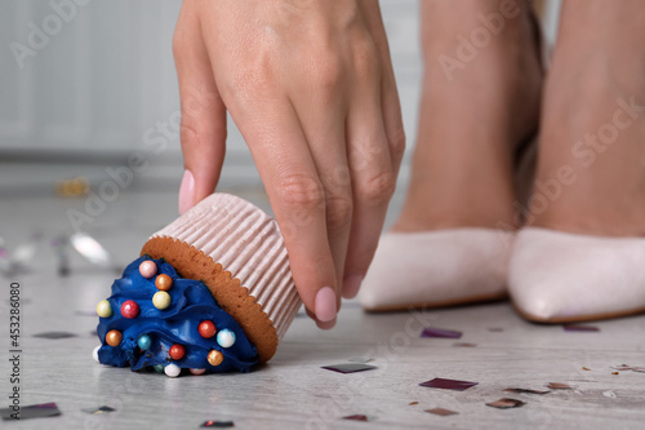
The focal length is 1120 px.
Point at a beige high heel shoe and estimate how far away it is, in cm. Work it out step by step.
Location: (444, 266)
Edge pixels: (364, 282), (510, 256)
Size in the image = √((510 − 364)² + (282 − 256)²) = 148 px
Actual size ≈ 7.6 cm
Distance = focal length × actual size ÷ size in the image = 1120 × 7.6 ÷ 148 = 57.5 cm
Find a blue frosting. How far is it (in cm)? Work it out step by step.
Location: (169, 324)
Edge pixels: (110, 305), (257, 351)
Size in the image = √((257 − 110)² + (351 − 305)²) = 154 px
Actual size ≈ 5.4 cm
Distance = focal length × actual size ÷ size in the image = 1120 × 5.4 ÷ 154 = 39.3 cm
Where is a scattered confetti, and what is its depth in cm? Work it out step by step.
Location: (448, 384)
Edge pixels: (419, 384), (476, 384)
Size in the image = 476 − 419 = 57 px
Actual size ≈ 2.0 cm
Distance = focal length × actual size ÷ size in the image = 1120 × 2.0 ÷ 57 = 39.3 cm
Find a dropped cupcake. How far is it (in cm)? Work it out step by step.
Location: (203, 295)
Edge pixels: (99, 362), (283, 243)
Size in the image = √((283 − 99)² + (362 − 243)²) = 219 px
Actual size ≈ 7.8 cm
Distance = focal length × actual size ÷ size in the image = 1120 × 7.8 ÷ 219 = 39.9 cm
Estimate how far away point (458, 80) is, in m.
0.642
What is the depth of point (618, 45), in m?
0.576
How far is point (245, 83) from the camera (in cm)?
38.7
